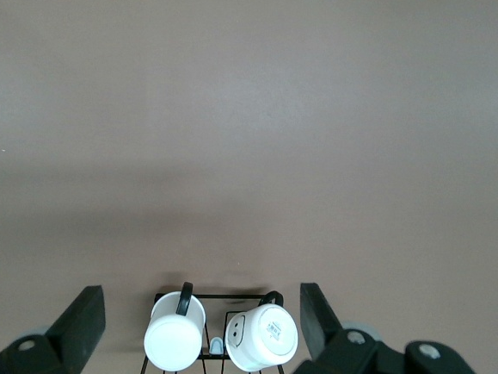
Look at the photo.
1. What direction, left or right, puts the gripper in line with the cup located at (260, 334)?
right
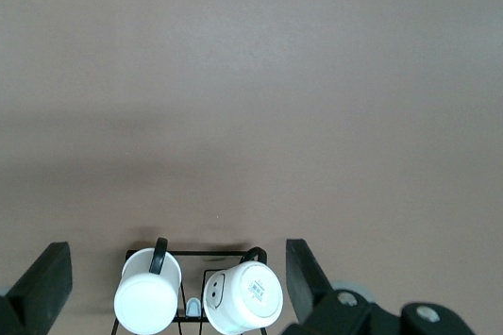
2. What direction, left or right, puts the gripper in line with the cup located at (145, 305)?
left
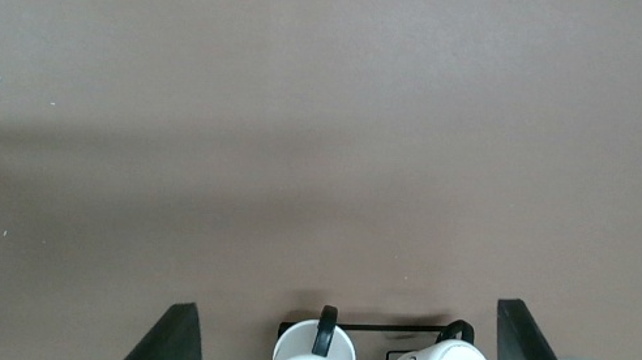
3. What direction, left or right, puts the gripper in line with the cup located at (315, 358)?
left
